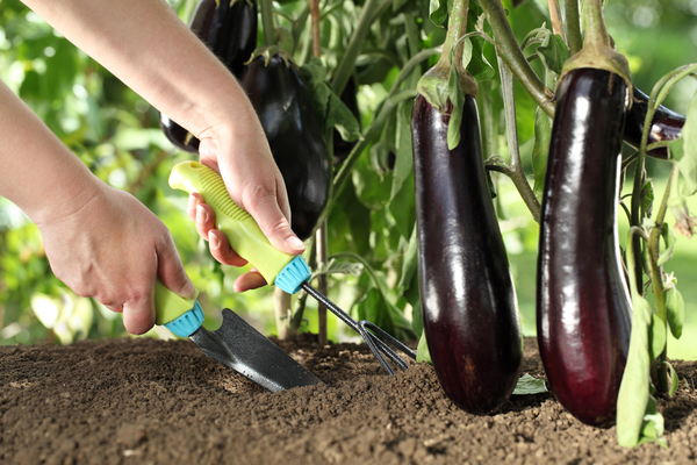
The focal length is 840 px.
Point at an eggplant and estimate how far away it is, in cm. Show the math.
Position in the image: (582, 249)
Opposite edges: (582, 420), (586, 68)
Size in the image = √((586 − 582)² + (420 − 68)²) = 352 px
True size ≈ 25.2 cm
Distance = focal length × true size ÷ size in the image = 840 × 25.2 ÷ 352 = 60.1 cm
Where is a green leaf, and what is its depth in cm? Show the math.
Position in the image: (636, 378)
Opposite edges: (627, 446), (642, 298)
Size in the image = √((642 − 627)² + (446 − 298)²) = 149 px
True size ≈ 10.3 cm
Distance = focal length × true size ÷ size in the image = 840 × 10.3 ÷ 149 = 58.1 cm
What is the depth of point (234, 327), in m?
0.888
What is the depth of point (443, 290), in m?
0.649
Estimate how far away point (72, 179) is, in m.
0.702
